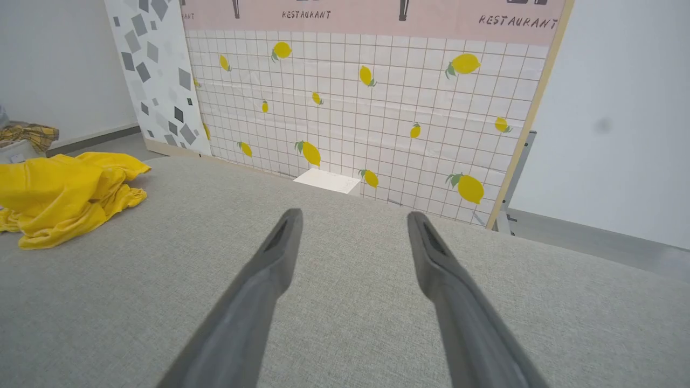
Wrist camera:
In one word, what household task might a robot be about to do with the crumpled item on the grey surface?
Folding
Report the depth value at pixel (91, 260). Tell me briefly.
Its depth is about 29.0 cm.
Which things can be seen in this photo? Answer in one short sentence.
A yellow cloth, a grey surface, printed panels, a white sheet and two dark gripper fingers are in view.
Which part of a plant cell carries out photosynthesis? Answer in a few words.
The chloroplast
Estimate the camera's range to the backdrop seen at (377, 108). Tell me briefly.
Depth: 83.8 cm.
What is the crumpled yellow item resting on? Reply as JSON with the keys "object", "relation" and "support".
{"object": "yellow cloth", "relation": "on", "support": "grey surface"}
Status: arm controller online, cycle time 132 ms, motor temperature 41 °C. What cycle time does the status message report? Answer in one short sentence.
The reported cycle time is 132 ms.
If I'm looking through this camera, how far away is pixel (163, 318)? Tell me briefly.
It's 23.4 cm away.
